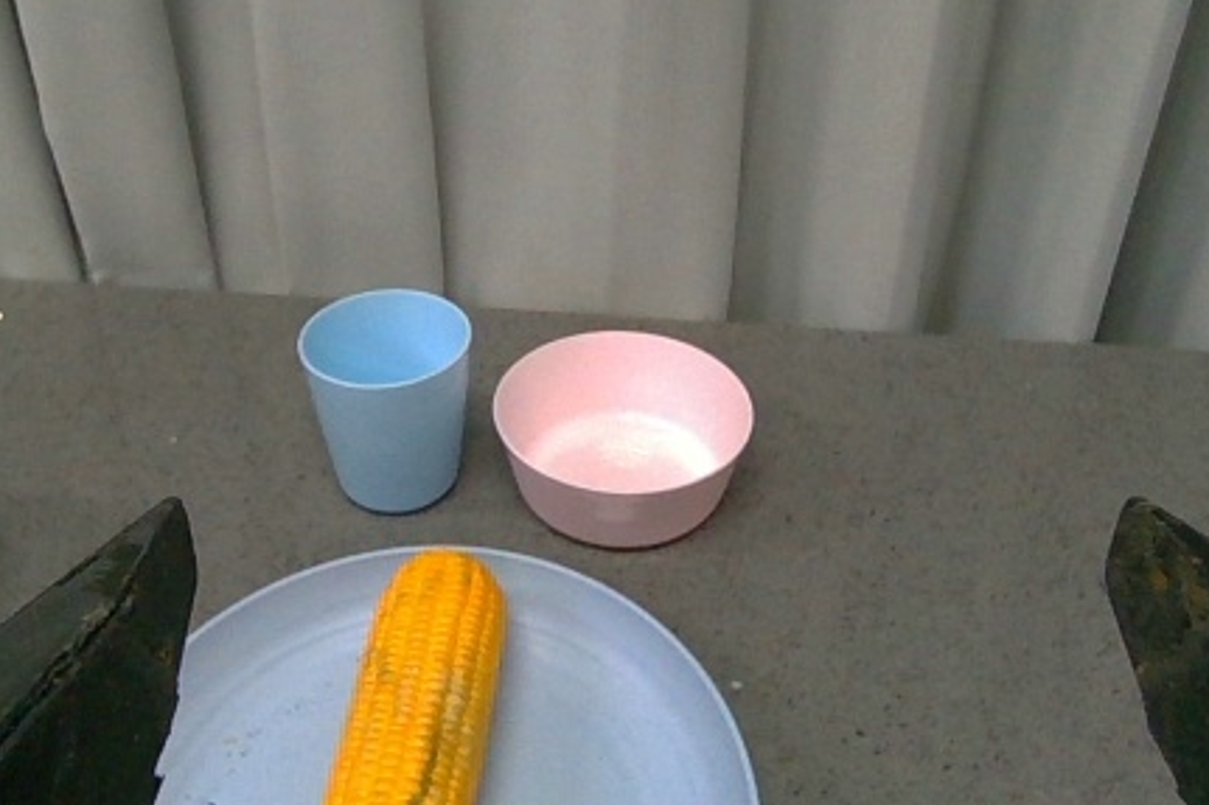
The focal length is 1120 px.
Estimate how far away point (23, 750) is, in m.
0.072
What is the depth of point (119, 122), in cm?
61.7
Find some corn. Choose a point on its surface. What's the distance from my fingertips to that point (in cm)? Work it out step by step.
Where the fingertips would meet: at (624, 527), depth ≈ 10.0 cm
Corn: at (408, 741), depth ≈ 35.4 cm
Forward = object depth - fingertip depth = 35.4 - 10.0 = 25.4 cm
Right of the fingertips ≈ -4.9 cm
Down from the fingertips ≈ 12.5 cm
Straight-line distance = sqrt(forward^2 + right^2 + down^2) = sqrt(25.4^2 + (-4.9)^2 + 12.5^2) = 28.7 cm
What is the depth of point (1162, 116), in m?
0.609
